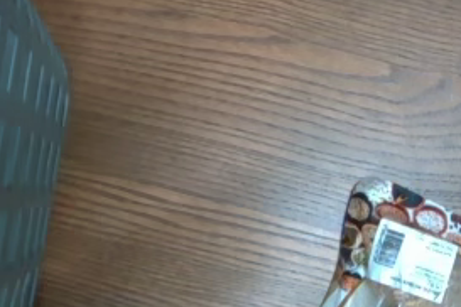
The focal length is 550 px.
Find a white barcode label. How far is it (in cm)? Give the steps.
Pixel: (411, 262)
Opposite edges: (371, 247), (449, 274)
Size in the image = √((449 − 371)² + (274 − 247)²) = 83 px
Real size ≈ 4.9 cm
Distance from the camera = focal length × real size / size in the image = 550 × 4.9 / 83 = 32.5 cm
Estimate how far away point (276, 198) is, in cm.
37.4
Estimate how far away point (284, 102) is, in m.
0.379
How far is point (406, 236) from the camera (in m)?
0.348
